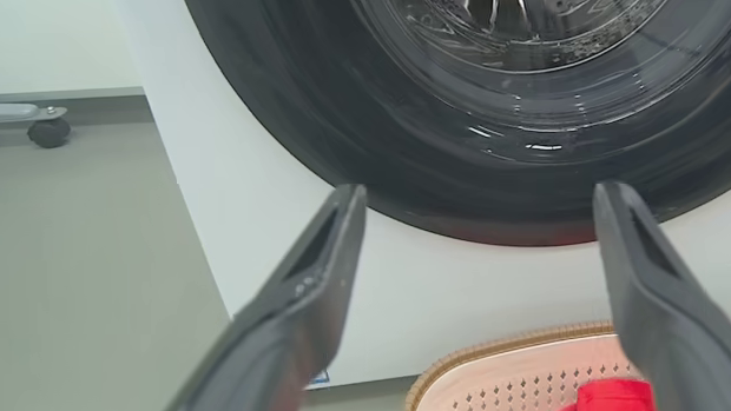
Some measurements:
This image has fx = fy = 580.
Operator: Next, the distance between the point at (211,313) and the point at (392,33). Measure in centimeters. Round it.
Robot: 50 centimeters.
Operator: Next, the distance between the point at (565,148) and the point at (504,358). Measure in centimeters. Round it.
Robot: 20 centimeters.
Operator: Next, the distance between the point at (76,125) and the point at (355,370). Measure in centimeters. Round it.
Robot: 96 centimeters.
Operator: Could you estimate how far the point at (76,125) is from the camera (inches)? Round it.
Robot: 51 inches.
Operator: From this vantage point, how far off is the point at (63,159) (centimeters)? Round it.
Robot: 118 centimeters.
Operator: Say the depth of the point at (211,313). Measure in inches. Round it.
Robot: 31 inches.
